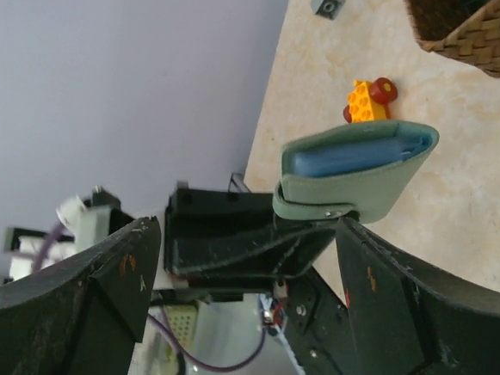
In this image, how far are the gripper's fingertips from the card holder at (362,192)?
Approximately 8 centimetres.
